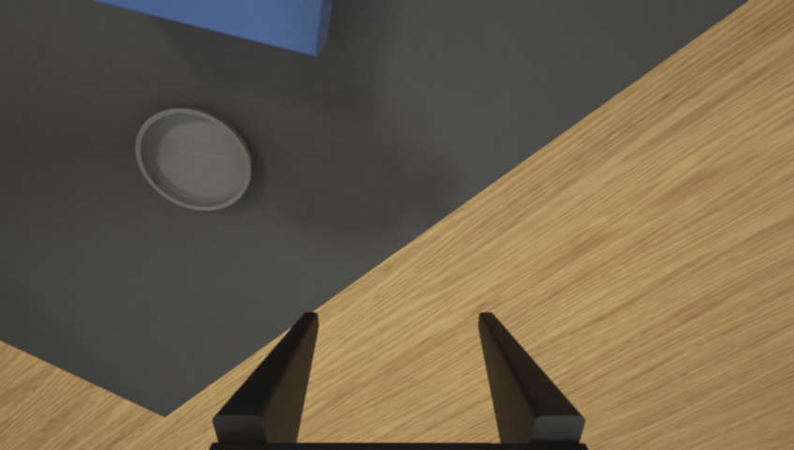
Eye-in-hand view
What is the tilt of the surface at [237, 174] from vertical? 89 deg
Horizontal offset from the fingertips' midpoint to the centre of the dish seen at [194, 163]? 10.2cm
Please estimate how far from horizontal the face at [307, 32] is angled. 0 deg
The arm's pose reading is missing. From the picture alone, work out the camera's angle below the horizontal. 59 deg
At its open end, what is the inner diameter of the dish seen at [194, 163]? 5.0cm
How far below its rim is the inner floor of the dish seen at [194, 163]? 0.8cm
